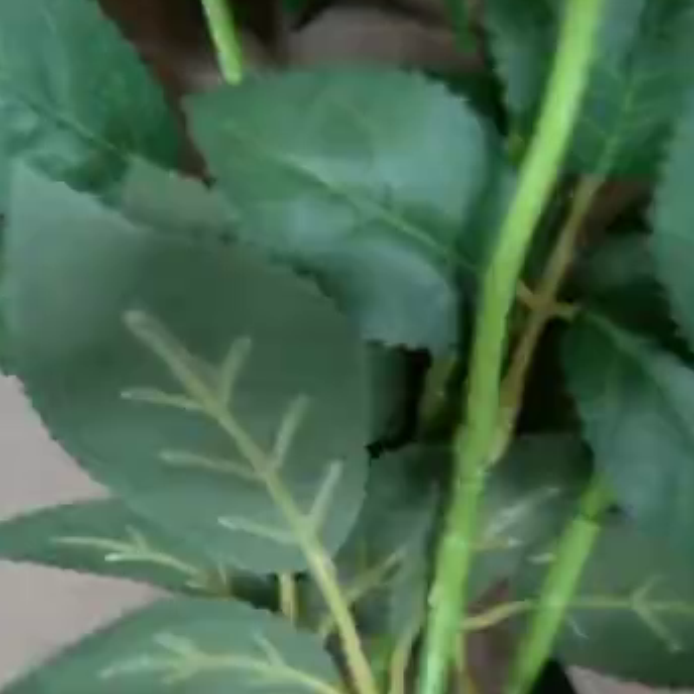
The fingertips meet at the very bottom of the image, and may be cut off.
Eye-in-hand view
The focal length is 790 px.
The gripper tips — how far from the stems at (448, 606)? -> about 1.9 inches
